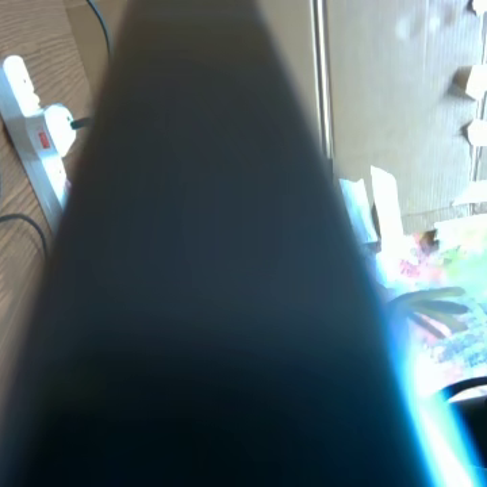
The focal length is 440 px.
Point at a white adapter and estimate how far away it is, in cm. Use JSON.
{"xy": [39, 129], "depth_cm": 45.5}
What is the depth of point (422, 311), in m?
1.159
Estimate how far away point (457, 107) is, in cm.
88.9
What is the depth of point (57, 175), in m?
0.505
